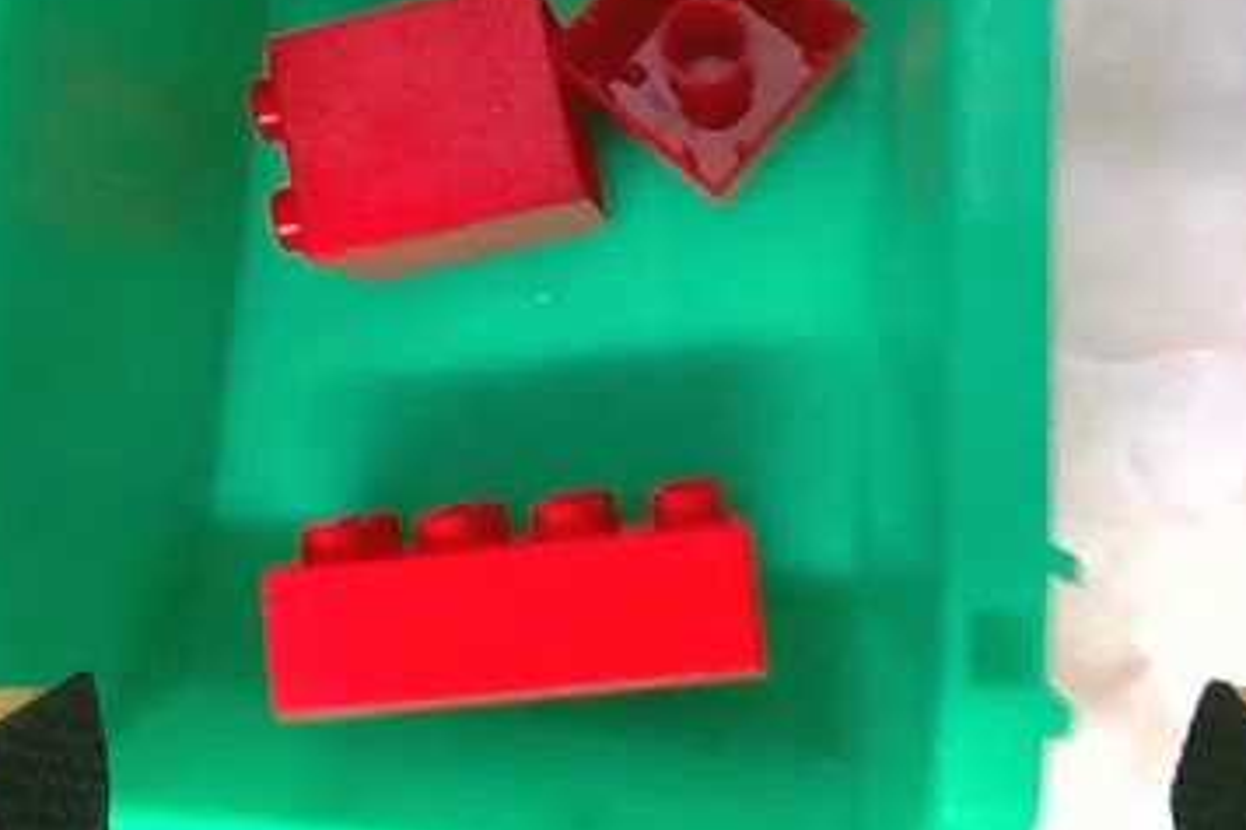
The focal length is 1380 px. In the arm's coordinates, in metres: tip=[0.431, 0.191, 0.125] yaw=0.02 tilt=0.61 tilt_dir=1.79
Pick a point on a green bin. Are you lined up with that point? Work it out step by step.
Green bin: at (1013, 85)
Spot straight below the gripper: (721, 614)
Error right in the image ≈ 0.032 m
Error up in the image ≈ 0.055 m
Image right, in the arm's axes = (cos(yaw), sin(yaw)) = (cos(0.02), sin(0.02)) = (1.000, 0.020)
Image up, in the arm's axes = (-sin(yaw), cos(yaw)) = (-0.020, 1.000)
Move = error right * image right + error up * image up = 0.032 * (1.000, 0.020) + 0.055 * (-0.020, 1.000) = (0.031, 0.056) m
Goal = tip + move = (0.431, 0.191) + (0.031, 0.056) = (0.462, 0.247) m
Distance to move = sqrt(0.031^2 + 0.056^2) = 0.064 m
Lined up (within 0.02 m)? 0.064 >= 0.02, so no
